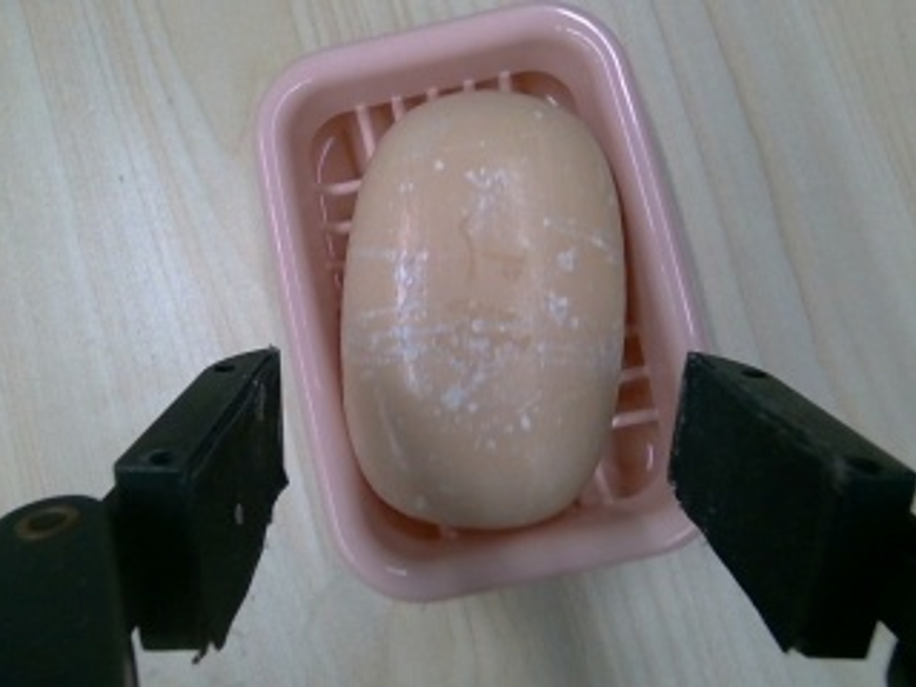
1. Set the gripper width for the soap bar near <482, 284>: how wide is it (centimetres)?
5.6 centimetres
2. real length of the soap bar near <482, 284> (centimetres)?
9.0 centimetres
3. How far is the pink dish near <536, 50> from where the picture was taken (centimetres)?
14.0 centimetres
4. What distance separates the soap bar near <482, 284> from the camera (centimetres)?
12.1 centimetres
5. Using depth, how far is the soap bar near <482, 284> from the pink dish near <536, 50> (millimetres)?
60 millimetres
